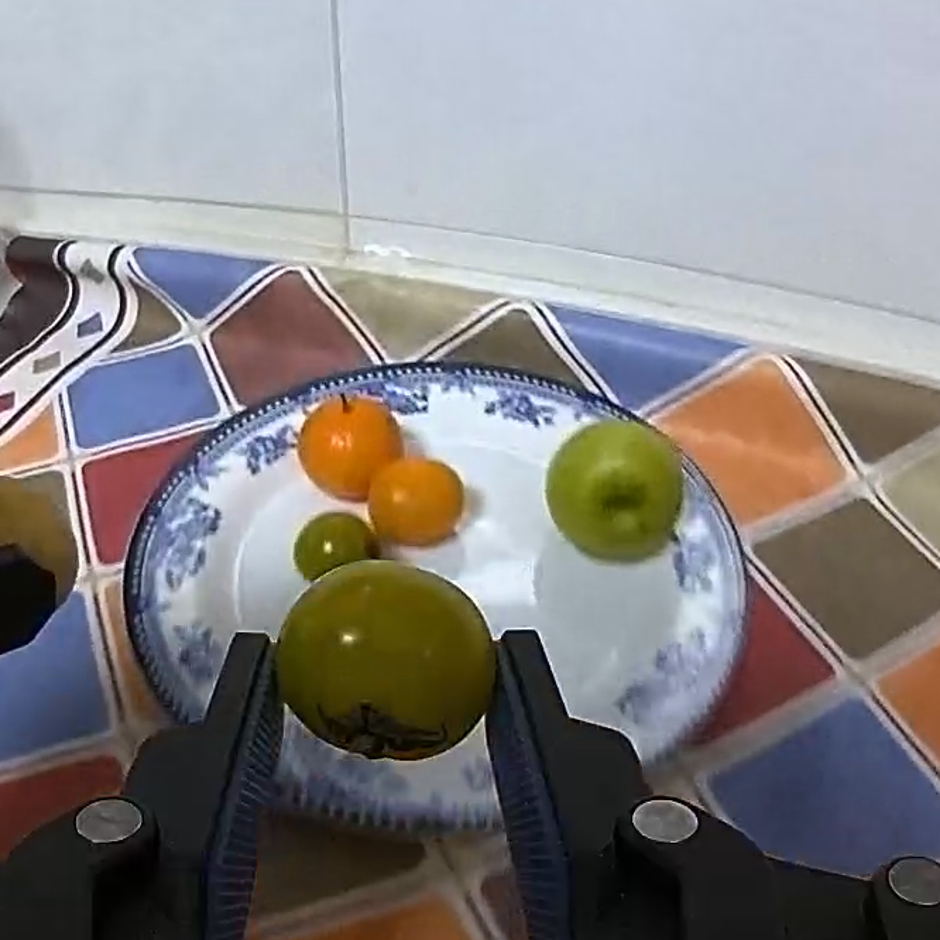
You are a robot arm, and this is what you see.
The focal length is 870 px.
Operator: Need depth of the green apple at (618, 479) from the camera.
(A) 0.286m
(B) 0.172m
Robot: A
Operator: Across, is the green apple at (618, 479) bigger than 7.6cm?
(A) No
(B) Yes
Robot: A
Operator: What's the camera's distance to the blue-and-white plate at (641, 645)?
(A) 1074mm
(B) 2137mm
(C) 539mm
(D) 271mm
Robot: D
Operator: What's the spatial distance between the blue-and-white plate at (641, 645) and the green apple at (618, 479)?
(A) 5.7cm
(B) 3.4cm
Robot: A
